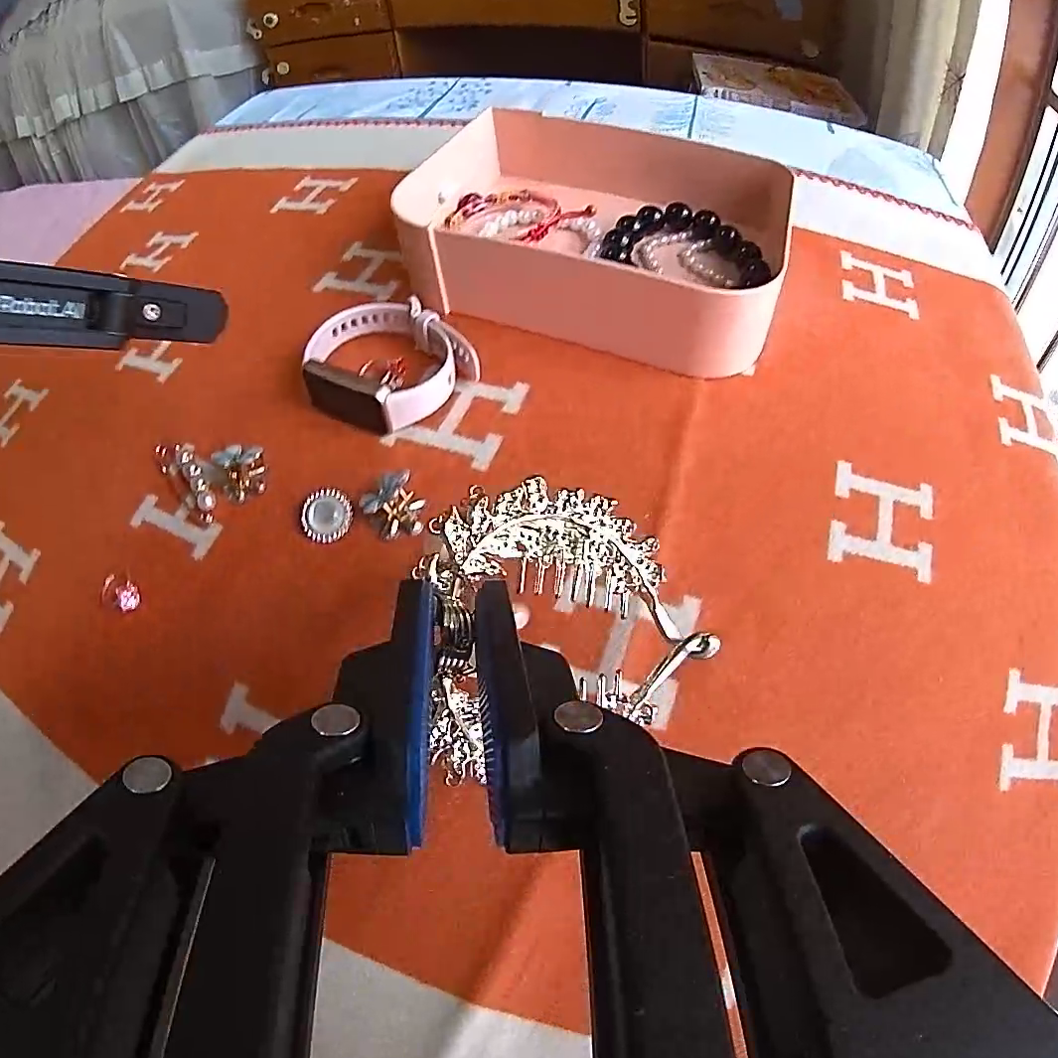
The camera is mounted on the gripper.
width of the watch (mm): 62
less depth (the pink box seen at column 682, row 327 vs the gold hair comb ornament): gold hair comb ornament
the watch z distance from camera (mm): 225
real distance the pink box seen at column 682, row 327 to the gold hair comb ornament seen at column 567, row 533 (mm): 121
